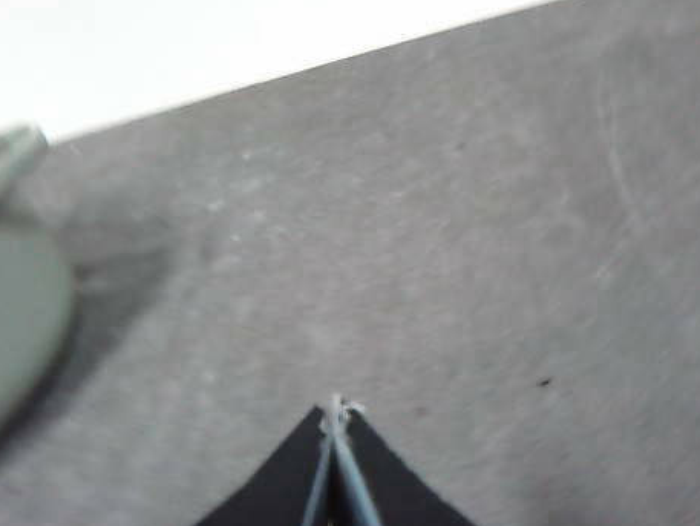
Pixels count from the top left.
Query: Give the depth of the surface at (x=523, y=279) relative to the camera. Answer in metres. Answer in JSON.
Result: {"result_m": 0.347}
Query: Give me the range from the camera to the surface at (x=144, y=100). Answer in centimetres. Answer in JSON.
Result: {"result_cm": 75.4}
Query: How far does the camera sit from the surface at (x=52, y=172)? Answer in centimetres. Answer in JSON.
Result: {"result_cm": 70.2}
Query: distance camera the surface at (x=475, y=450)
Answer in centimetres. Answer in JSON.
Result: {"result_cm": 26.7}
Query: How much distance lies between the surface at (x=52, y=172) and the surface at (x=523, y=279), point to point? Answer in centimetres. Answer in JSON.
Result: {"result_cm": 53.6}
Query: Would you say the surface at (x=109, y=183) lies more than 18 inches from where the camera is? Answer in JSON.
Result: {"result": true}
